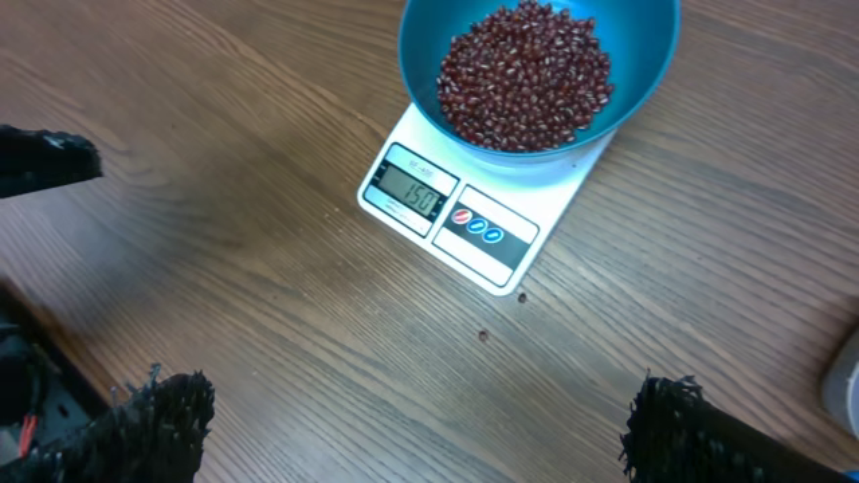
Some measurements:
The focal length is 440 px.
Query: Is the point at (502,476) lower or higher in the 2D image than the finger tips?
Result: lower
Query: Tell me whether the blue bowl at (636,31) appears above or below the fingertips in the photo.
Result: above
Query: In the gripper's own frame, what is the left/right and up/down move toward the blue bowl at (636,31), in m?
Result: right 0.138, up 0.078
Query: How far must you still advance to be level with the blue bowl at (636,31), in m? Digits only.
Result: 0.246
